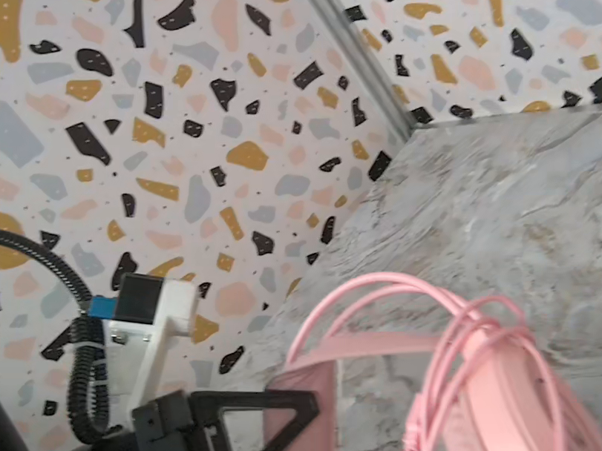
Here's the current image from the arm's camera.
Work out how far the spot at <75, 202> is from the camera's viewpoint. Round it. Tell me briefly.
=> The camera is separated from the spot at <75, 202> by 71 centimeters.
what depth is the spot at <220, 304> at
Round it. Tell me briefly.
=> From the lens, the spot at <220, 304> is about 79 centimeters away.
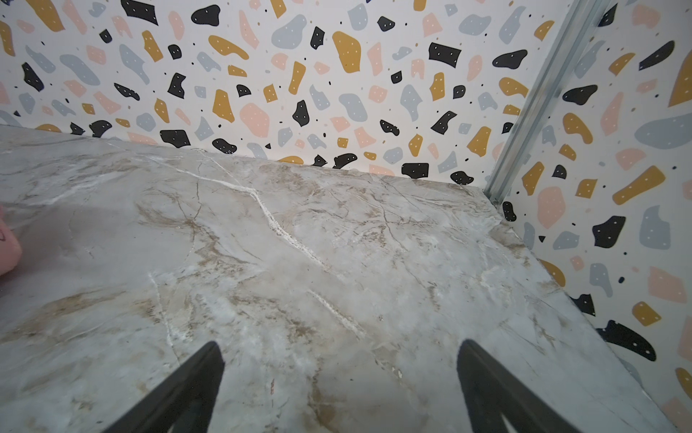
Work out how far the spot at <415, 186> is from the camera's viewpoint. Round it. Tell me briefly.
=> The camera is separated from the spot at <415, 186> by 45 centimeters.
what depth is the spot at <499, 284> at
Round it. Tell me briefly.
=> From the lens, the spot at <499, 284> is about 28 centimeters away.
